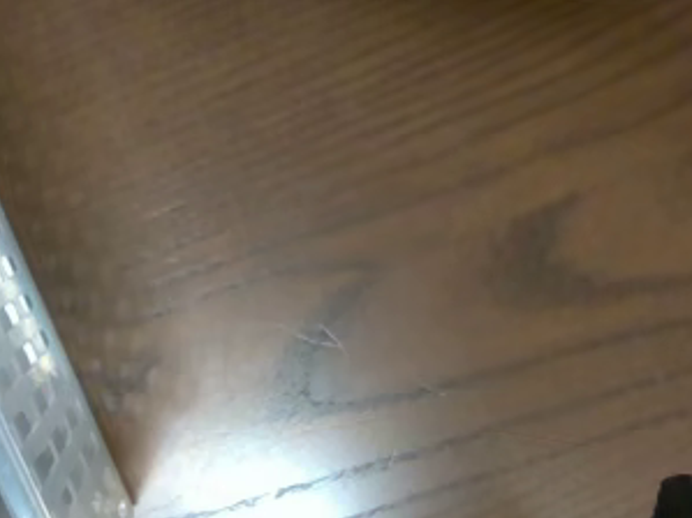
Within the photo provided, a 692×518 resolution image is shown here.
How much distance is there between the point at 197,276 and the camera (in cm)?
26.4

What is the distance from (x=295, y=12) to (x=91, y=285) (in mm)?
118

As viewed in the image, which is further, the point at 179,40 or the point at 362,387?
the point at 362,387

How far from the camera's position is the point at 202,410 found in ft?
0.892

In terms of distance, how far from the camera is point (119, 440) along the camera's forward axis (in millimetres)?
270

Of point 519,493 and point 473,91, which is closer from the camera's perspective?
point 473,91

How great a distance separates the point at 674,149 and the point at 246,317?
163 millimetres

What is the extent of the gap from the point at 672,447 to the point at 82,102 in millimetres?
250

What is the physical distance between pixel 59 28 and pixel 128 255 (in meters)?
0.080

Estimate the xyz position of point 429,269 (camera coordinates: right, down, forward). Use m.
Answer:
(0.029, 0.004, 0.272)

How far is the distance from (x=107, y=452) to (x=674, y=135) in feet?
0.763

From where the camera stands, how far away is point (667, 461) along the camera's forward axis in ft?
0.960

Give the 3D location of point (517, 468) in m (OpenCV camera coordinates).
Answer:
(0.063, 0.078, 0.287)

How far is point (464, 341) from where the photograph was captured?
0.909ft

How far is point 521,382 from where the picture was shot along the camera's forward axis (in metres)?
0.282

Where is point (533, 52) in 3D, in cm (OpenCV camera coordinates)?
(6.4, -7.2, 26.3)

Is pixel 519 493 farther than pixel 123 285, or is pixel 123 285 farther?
pixel 519 493

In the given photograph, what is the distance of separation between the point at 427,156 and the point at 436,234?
0.092 feet

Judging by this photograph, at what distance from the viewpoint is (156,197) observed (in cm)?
25.8

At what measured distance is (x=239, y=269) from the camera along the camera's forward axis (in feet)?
0.869

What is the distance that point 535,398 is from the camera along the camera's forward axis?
28.3cm
